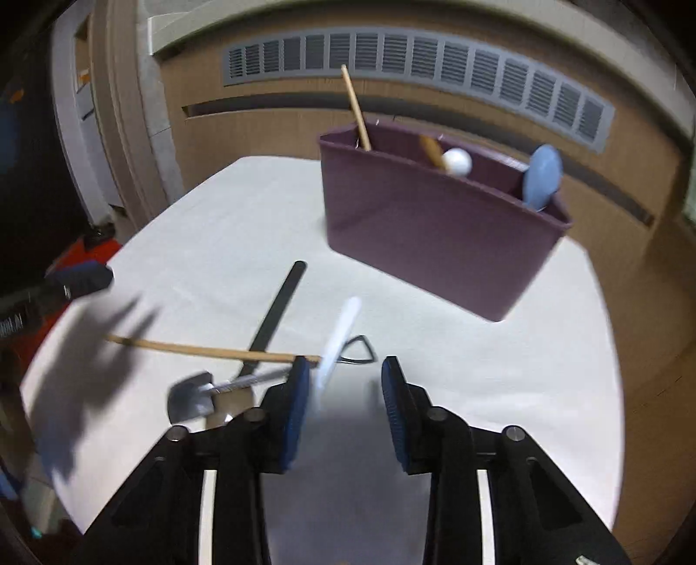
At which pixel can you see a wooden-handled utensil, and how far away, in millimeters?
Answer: (432, 151), 135 millimeters
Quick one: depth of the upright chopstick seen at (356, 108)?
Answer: 194 millimeters
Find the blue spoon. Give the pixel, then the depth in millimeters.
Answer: (542, 175), 143 millimeters
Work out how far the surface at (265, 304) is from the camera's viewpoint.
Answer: 203 millimeters
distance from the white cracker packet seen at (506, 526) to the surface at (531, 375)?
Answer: Can't see any white cracker packet
